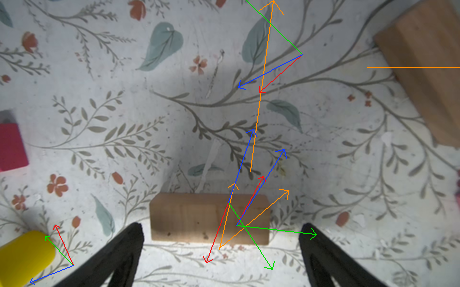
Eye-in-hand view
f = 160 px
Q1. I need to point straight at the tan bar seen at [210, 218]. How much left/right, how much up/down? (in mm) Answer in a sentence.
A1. The in-plane displacement between the gripper axis and the tan bar seen at [210, 218] amounts to 6mm to the left and 1mm up.

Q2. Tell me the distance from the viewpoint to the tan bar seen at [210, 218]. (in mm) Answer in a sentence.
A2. In camera coordinates, the tan bar seen at [210, 218] has a depth of 100mm.

